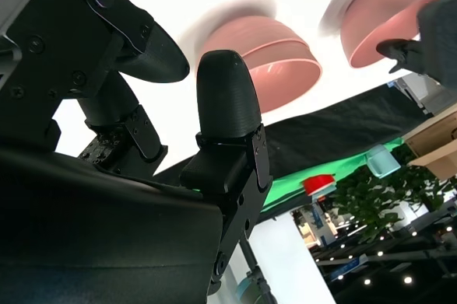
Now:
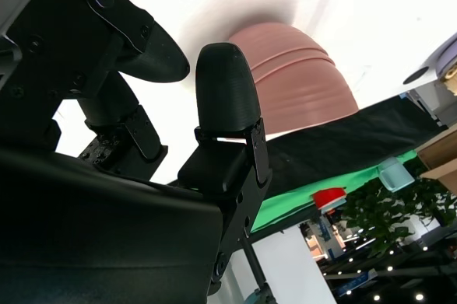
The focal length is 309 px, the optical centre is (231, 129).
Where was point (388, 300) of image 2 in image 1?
[377, 283]
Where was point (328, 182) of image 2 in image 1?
[317, 169]
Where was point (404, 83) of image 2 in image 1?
[389, 72]
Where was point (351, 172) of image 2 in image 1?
[340, 159]
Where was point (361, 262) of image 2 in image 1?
[352, 248]
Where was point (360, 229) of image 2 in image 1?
[352, 216]
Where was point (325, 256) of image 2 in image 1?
[318, 243]
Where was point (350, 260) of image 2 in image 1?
[342, 246]
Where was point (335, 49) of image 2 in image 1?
[321, 40]
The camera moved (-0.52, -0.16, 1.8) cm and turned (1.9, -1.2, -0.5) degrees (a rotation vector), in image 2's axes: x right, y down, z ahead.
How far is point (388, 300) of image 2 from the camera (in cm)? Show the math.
Same point in image 1: (377, 283)
Lens distortion: small
Corrected for the turn = (377, 283) rotated by (-1.9, 1.2, 0.5) degrees = (386, 299)
Shift in x = 386 - 388 = -2 px, too small to triangulate
Depth ≈ 499.5 cm
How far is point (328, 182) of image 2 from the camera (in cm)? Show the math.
Same point in image 1: (317, 169)
Lens distortion: small
Corrected for the turn = (317, 169) rotated by (-1.9, 1.2, 0.5) degrees = (324, 181)
Shift in x = 324 - 328 = -4 px, too small to triangulate
Depth ≈ 87.2 cm
